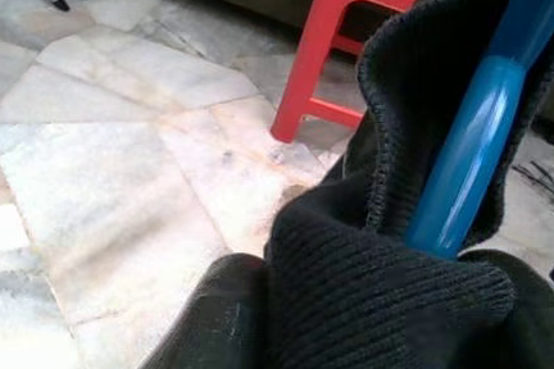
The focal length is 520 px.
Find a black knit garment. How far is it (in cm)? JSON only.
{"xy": [376, 318], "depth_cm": 6.2}
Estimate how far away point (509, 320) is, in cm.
7.3
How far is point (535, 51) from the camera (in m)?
0.081
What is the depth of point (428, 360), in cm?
6.5
